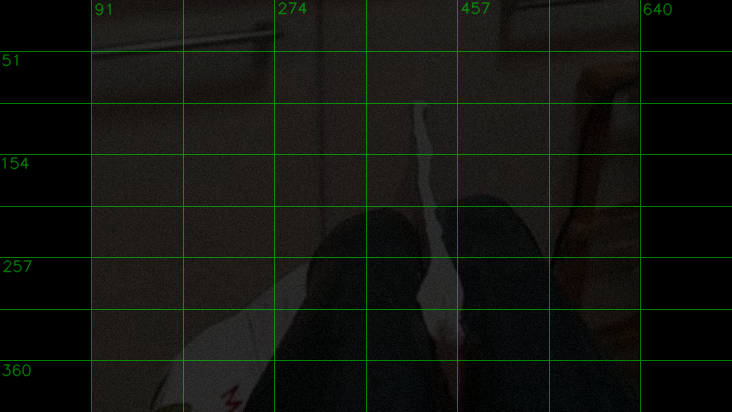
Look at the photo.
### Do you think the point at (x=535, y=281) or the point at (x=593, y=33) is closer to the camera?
the point at (x=535, y=281)

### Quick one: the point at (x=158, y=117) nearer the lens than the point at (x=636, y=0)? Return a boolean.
true

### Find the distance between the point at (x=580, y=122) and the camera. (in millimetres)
about 841 millimetres

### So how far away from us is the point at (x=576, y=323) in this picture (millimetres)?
about 69 millimetres

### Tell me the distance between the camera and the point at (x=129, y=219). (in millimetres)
about 680 millimetres

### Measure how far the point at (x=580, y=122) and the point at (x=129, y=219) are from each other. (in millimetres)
about 474 millimetres

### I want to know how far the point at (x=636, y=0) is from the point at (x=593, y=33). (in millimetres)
about 57 millimetres

